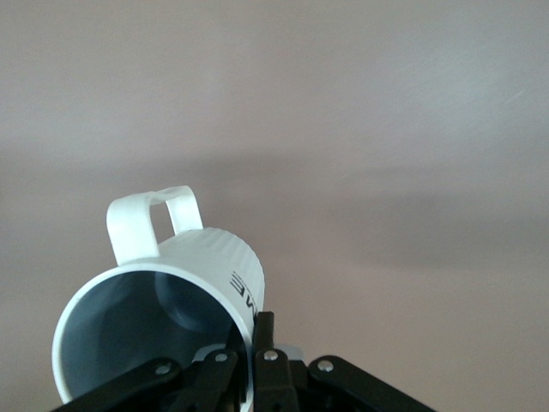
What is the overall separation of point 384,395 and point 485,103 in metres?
0.343

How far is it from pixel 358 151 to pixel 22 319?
53.3cm

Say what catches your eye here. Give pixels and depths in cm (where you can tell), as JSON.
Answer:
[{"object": "cup", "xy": [171, 309], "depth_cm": 20.4}, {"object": "handle", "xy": [152, 221]}]

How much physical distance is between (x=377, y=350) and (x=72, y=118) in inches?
18.90

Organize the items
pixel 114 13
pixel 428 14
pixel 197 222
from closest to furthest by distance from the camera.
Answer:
pixel 197 222
pixel 428 14
pixel 114 13

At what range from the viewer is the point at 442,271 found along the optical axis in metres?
0.380

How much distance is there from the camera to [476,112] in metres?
0.339

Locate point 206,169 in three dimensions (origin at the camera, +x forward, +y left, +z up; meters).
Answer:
(0.398, 0.084, 0.045)

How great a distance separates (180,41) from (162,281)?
0.944ft

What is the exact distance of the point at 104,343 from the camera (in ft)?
0.507

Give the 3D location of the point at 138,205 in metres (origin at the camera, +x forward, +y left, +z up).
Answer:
(0.142, 0.059, 0.001)

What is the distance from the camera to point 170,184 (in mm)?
409

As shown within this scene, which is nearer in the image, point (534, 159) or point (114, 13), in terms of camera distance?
point (534, 159)

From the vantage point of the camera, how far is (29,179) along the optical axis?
435mm

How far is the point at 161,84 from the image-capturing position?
0.384 m

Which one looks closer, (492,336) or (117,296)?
(117,296)

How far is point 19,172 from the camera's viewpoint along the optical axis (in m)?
0.435

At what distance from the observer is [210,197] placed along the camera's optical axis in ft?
1.329
